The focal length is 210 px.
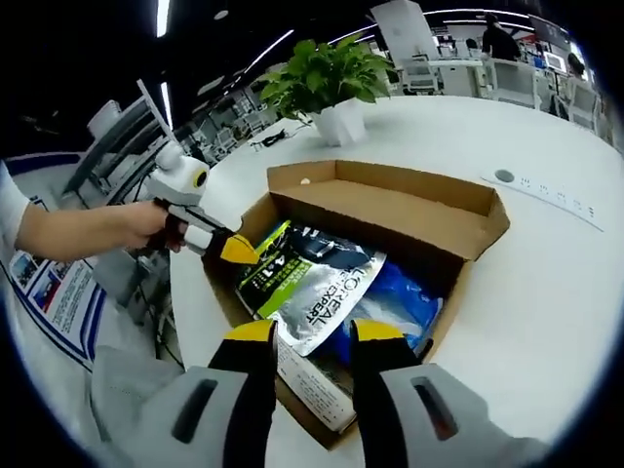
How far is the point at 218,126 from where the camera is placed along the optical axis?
4845 mm

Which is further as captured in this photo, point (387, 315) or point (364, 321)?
point (387, 315)

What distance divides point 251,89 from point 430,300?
657.6 centimetres

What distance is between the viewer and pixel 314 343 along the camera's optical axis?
0.146 meters

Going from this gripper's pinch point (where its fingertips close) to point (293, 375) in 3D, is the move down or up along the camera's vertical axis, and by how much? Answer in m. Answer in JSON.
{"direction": "down", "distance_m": 0.058}

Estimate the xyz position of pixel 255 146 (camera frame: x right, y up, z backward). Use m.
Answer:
(-0.299, 0.438, -0.983)

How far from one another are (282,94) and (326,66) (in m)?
0.150

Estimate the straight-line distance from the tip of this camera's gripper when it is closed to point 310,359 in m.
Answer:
0.052

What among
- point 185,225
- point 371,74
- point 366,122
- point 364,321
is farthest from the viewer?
point 366,122

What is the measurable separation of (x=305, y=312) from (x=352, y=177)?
27.2cm

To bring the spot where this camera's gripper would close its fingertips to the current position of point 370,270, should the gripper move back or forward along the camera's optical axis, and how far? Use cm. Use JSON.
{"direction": "forward", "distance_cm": 5.1}

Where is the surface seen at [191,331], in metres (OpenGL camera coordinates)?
(-0.227, -0.188, -0.301)

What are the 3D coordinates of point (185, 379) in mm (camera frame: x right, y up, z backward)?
(-42, -49, -44)

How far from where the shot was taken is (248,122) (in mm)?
4717

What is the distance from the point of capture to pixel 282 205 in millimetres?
313

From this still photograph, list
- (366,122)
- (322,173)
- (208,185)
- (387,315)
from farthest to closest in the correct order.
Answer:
1. (208,185)
2. (366,122)
3. (322,173)
4. (387,315)

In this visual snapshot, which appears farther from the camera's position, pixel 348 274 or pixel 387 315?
pixel 348 274

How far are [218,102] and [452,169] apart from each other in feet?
20.776

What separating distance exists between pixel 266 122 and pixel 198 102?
2.190 metres

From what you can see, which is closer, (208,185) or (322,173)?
(322,173)

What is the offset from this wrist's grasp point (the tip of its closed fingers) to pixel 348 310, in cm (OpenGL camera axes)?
(1.8, -1.0, -3.0)

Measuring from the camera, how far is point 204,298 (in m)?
0.352

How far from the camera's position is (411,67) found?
1.936 m

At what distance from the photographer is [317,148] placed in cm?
63.8

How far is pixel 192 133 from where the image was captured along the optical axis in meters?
4.535

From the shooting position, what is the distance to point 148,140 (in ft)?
7.885

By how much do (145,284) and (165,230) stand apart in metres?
1.766
